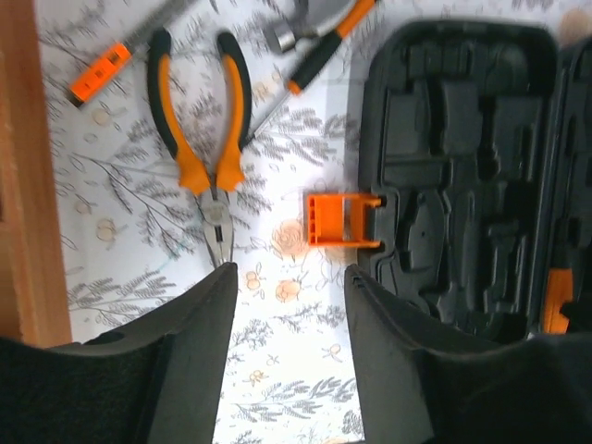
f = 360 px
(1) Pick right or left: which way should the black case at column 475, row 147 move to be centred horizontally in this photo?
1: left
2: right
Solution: 1
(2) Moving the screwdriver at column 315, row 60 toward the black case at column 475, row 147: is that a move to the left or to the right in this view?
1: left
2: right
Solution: 2
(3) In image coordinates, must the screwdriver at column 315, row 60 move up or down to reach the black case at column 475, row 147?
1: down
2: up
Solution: 1
